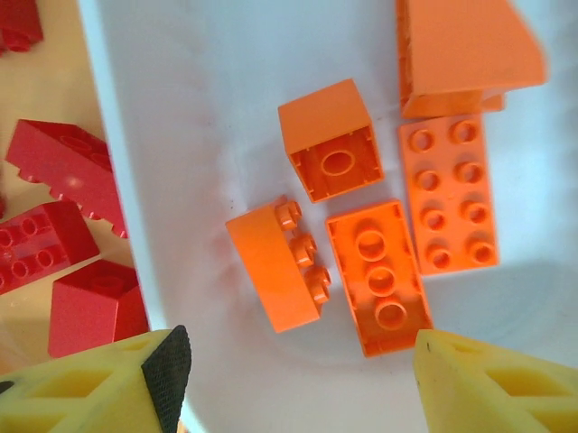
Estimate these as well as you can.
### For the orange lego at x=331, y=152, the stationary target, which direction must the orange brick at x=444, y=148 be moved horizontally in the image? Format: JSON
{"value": "left"}

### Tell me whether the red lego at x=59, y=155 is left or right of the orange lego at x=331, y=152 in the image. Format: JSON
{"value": "left"}

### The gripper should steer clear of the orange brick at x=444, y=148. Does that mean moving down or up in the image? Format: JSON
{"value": "down"}

